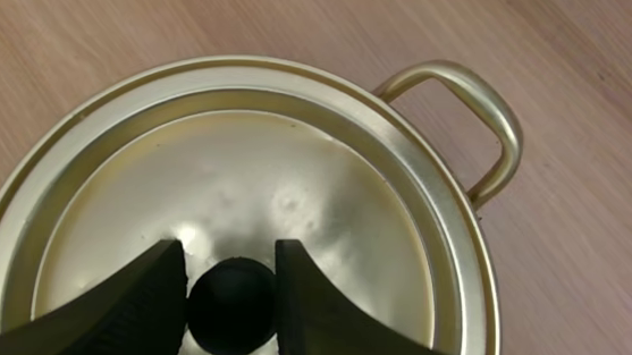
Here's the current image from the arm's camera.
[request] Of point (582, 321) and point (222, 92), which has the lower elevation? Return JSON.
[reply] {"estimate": "point (582, 321)"}
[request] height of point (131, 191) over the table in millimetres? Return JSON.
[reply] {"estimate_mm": 66}
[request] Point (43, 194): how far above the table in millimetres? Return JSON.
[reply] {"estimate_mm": 72}
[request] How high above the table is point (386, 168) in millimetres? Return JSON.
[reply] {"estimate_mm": 68}
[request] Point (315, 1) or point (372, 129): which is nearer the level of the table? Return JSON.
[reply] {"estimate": "point (315, 1)"}
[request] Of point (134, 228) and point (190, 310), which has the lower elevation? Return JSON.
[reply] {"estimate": "point (134, 228)"}
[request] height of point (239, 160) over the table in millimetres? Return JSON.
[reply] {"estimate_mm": 67}
